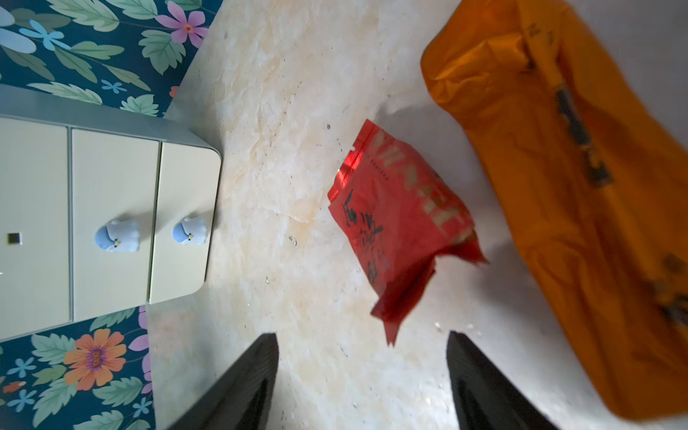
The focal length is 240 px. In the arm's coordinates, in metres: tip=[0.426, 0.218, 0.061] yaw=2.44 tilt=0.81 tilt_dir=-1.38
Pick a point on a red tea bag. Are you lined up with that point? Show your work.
Red tea bag: at (405, 221)
Going straight down, the gripper lands at: (404, 312)
Gap right in the picture ≈ 0.020 m
Gap up in the picture ≈ 0.048 m
Picture right, in the arm's axes = (cos(yaw), sin(yaw)) = (cos(2.44), sin(2.44)) = (-0.764, 0.645)
Picture up, in the arm's axes = (-sin(yaw), cos(yaw)) = (-0.645, -0.764)
Move = gap right × picture right + gap up × picture up = 0.020 × (-0.764, 0.645) + 0.048 × (-0.645, -0.764) = (-0.046, -0.024) m
Goal = tip + move = (0.426, 0.218) + (-0.046, -0.024) = (0.380, 0.194) m
Distance to move = √((-0.046)² + (-0.024)²) = 0.052 m
Lined up (within 0.02 m)? 0.052 ≥ 0.02, so no
